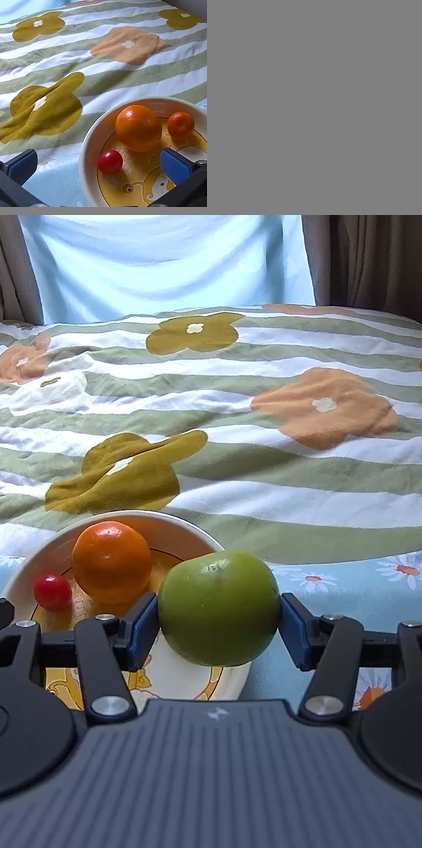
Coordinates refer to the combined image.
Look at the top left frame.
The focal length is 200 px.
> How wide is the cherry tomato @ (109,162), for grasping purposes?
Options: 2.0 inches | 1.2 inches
1.2 inches
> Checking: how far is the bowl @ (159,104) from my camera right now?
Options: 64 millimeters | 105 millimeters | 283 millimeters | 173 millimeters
283 millimeters
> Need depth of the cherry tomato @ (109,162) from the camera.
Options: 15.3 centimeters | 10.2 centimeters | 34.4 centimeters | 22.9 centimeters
22.9 centimeters
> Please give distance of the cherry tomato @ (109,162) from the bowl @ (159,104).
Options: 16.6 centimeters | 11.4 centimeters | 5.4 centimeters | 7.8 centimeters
11.4 centimeters
